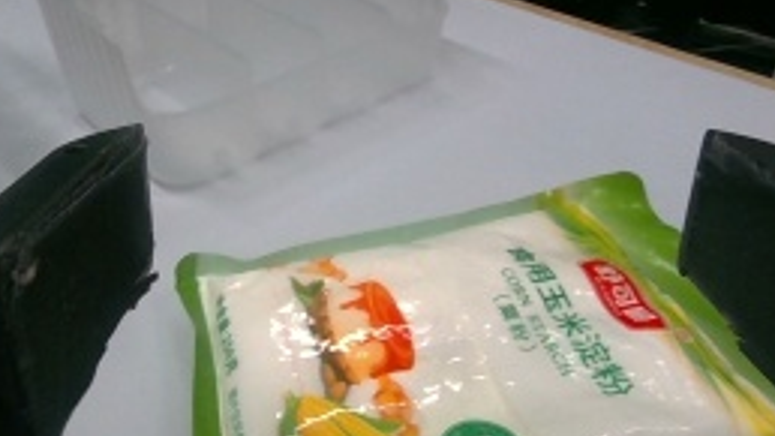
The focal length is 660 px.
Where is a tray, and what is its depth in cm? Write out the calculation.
Position in the image: (241, 28)
Endpoints: (69, 84), (445, 4)
Apparent span = sqrt((445 - 69)**2 + (84 - 4)**2) = 384 px
Physical span ~ 24.2 cm
Distance from the camera = focal length * physical span / apparent span = 660 * 24.2 / 384 = 41.6 cm
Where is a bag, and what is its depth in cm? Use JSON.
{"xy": [467, 359], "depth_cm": 22.4}
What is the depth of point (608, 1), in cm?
212.5
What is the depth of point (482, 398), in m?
0.212
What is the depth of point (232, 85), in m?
0.370
